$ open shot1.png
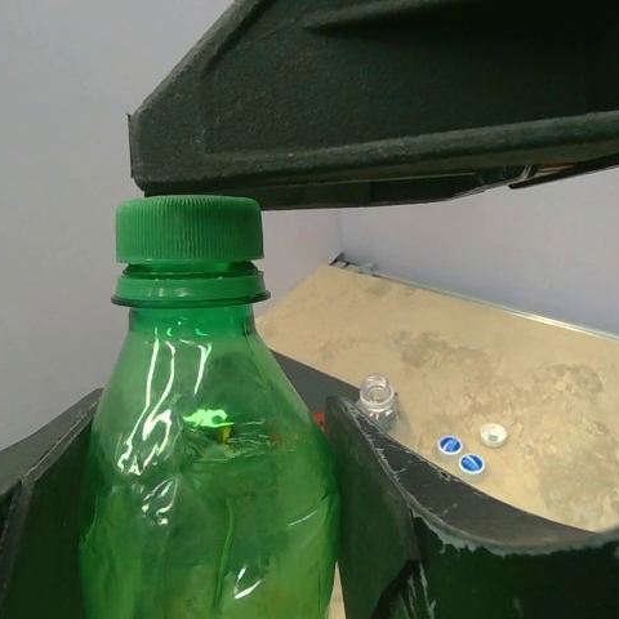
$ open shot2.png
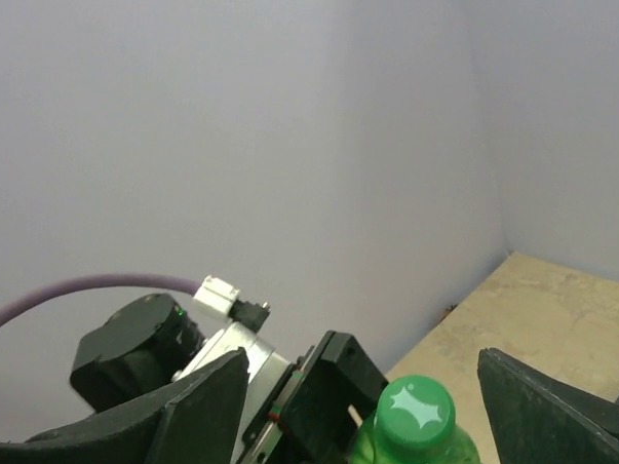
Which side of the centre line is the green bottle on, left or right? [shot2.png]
right

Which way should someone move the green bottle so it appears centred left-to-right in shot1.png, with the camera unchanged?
right

